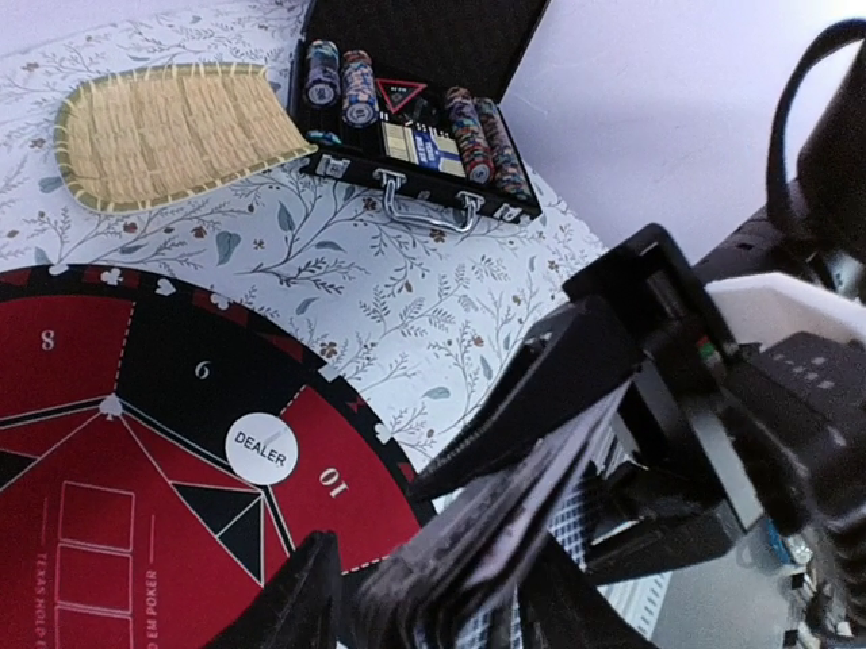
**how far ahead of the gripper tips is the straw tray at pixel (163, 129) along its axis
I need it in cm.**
30.8

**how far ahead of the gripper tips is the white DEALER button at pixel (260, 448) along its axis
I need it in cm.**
14.8

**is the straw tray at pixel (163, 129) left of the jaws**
yes

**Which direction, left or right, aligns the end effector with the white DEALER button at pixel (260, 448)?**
left

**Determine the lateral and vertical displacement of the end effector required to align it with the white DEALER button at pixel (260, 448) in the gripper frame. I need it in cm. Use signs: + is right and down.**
[-10.8, 10.4]

